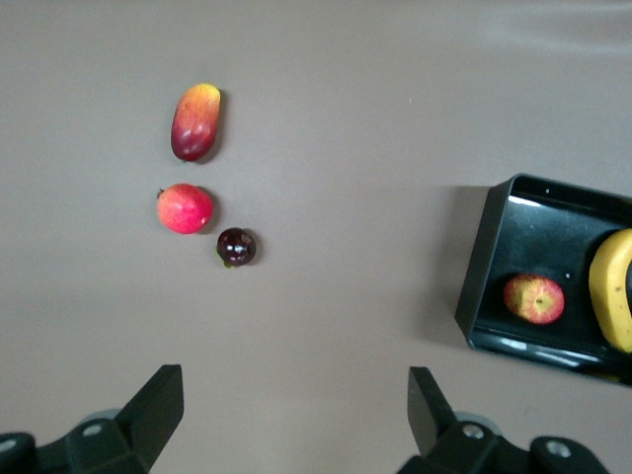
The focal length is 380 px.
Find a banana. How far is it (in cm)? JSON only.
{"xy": [615, 300], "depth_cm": 54.2}
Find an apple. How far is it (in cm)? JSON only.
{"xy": [534, 298], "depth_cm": 53.3}
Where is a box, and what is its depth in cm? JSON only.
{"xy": [478, 296], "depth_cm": 51.1}
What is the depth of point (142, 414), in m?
0.116
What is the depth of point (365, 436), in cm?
63.7
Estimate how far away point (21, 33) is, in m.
0.627
